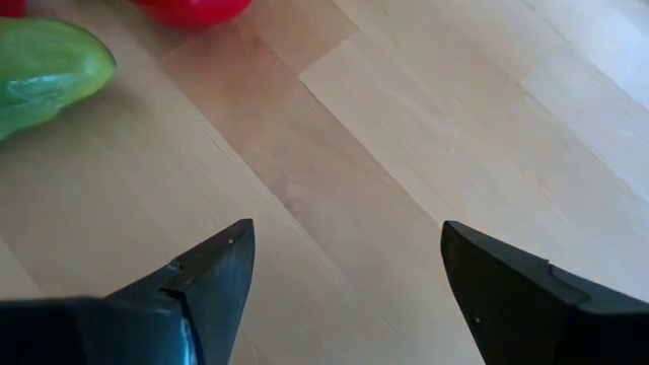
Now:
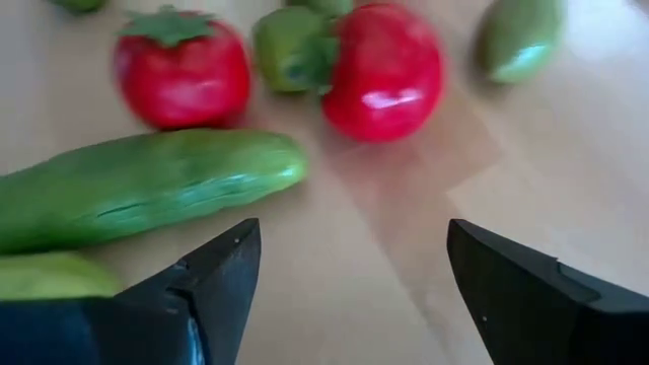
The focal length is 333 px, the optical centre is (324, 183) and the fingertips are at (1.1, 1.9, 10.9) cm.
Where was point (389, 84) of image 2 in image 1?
out of view
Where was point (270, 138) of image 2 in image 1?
[59, 27]
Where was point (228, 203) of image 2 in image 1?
[22, 123]
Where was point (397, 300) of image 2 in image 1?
[256, 198]
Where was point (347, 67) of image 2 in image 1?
out of view
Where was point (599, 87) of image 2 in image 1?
out of view
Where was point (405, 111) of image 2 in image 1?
out of view
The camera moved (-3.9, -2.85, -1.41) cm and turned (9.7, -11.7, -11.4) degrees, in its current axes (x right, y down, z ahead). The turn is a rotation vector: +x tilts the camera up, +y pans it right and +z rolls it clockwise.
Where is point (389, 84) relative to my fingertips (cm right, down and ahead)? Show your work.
Same point in image 1: out of view, so can't triangulate
Depth by eye ≈ 15.4 cm
Right of the camera = (x − centre x) × depth ÷ focal length = (389 − 324) × 15.4 ÷ 333 = 3.0 cm
Down from the camera = (y − centre y) × depth ÷ focal length = (84 − 183) × 15.4 ÷ 333 = -4.6 cm
From the fingertips = (right, down, depth) − fingertips = (3.0, -4.6, 15.4) − (1.1, 1.9, 10.9) = (1.9, -6.5, 4.5) cm
Is that point where the fingertips would close? no
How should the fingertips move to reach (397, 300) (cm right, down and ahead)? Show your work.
Same point in image 1: (256, 198)
Lens distortion: small
Corrected for the turn = (256, 198) rotated by (-9.7, 11.7, 11.4) degrees = (317, 247)
Parallax in x = 317 − 397 = -80 px
Pixels from centre = 317 − 324 = -7 px
Depth = (focal length × move right − pixels from centre × move ahead) ÷ parallax = (333 × (-3.9) − (-7) × (-1.41)) ÷ (-80) = (-1298.7 − 9.87) ÷ (-80) = -1308.57 ÷ (-80) = 16.4 cm
Right of the camera = (x − centre x) × depth ÷ focal length = (397 − 324) × 16.4 ÷ 333 = 3.6 cm
Down from the camera = (y − centre y) × depth ÷ focal length = (300 − 183) × 16.4 ÷ 333 = 5.8 cm
From the fingertips = (right, down, depth) − fingertips = (3.6, 5.8, 16.4) − (1.1, 1.9, 10.9) = (2.5, 3.9, 5.5) cm
Is that point where the fingertips would close? no
